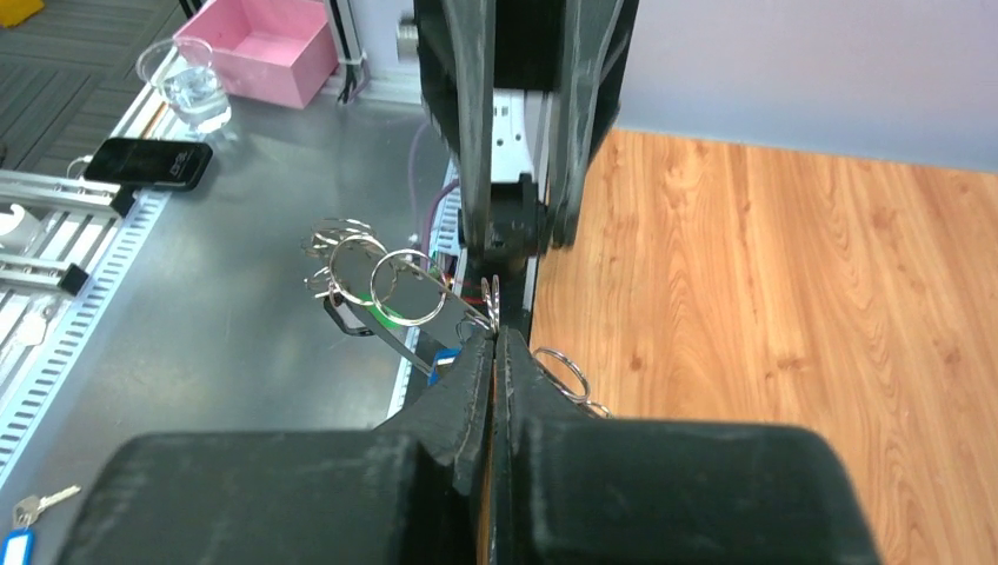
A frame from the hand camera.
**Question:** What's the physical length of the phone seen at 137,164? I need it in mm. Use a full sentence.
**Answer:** The length of the phone seen at 137,164 is about 148 mm.

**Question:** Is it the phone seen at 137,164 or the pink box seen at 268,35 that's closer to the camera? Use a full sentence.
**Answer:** Of the phone seen at 137,164 and the pink box seen at 268,35, the one in front from the camera's view is the phone.

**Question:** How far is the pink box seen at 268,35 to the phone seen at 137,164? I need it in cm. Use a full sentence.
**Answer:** From the pink box seen at 268,35 to the phone seen at 137,164 it is 29.1 cm.

